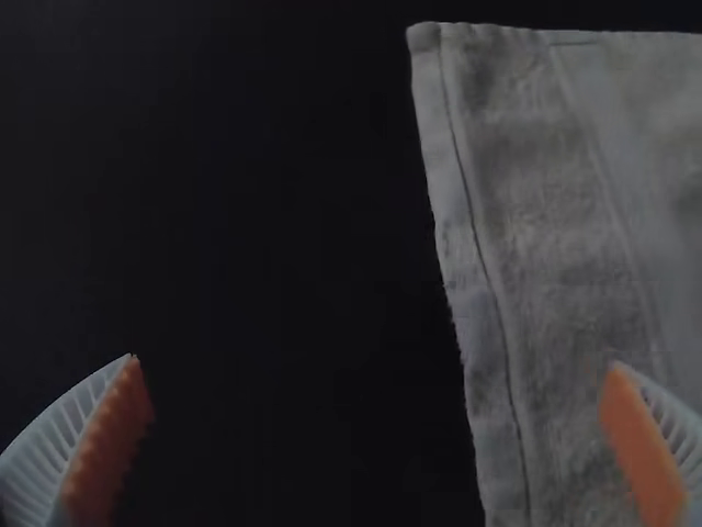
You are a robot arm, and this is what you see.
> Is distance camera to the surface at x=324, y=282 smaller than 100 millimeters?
No
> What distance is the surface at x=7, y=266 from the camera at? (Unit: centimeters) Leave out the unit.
19.7
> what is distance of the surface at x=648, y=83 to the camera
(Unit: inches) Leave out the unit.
8.8
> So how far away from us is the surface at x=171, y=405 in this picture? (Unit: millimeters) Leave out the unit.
176
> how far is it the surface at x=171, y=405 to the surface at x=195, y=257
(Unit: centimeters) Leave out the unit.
5.1
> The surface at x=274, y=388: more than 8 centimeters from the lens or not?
Yes
